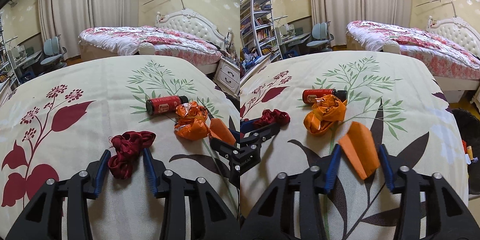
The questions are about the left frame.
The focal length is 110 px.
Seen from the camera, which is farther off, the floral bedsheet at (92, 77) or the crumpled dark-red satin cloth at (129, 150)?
The floral bedsheet sits farther back.

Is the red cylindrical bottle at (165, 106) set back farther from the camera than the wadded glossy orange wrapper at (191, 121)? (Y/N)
Y

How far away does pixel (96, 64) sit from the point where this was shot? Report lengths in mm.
About 318mm from the camera.

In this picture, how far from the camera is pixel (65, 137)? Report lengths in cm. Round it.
Close to 15cm.

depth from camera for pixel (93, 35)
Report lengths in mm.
Approximately 1076mm.

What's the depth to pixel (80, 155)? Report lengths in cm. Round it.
Close to 13cm.

